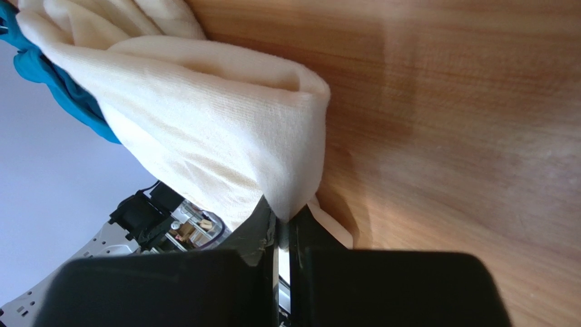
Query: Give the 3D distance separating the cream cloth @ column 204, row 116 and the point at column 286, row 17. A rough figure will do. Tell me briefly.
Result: About 4 cm.
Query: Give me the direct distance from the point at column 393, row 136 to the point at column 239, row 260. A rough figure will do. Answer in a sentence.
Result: They're about 7 cm apart.
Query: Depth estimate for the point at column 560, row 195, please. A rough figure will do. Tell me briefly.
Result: 7 cm or so.
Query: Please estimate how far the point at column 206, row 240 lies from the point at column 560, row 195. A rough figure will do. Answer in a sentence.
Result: My estimate is 61 cm.
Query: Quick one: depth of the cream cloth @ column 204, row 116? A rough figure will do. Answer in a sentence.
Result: That's 11 cm.
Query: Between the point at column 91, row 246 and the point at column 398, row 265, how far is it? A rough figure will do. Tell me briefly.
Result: ~61 cm
